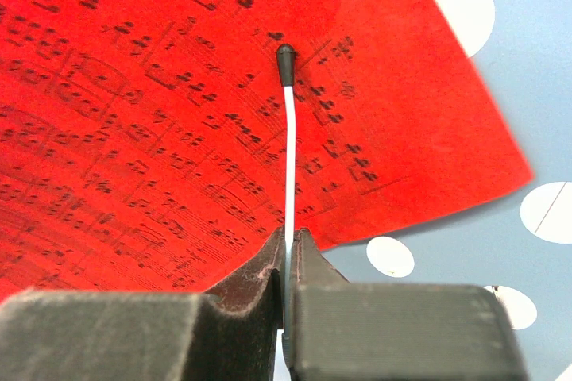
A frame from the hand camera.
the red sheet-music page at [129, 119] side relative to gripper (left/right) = Left
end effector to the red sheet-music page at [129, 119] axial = 0.036 m
